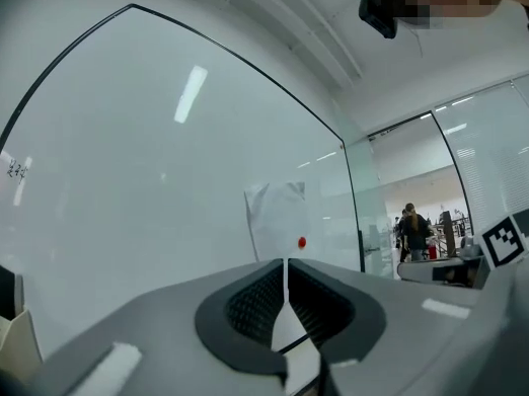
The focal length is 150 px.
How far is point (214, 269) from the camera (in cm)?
23.9
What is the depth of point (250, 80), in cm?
43.6
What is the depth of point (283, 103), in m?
0.54
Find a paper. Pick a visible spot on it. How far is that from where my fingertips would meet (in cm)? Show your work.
Where the fingertips would meet: pixel (297, 258), depth ≈ 11.0 cm
Paper: pixel (276, 218), depth ≈ 37.7 cm
Forward = object depth − fingertip depth = 37.7 − 11.0 = 26.7 cm
Right of the fingertips ≈ -3.6 cm
Down from the fingertips ≈ 2.3 cm
Total distance = √(forward² + right² + down²) = √(26.7² + (-3.6)² + 2.3²) = 27.0 cm
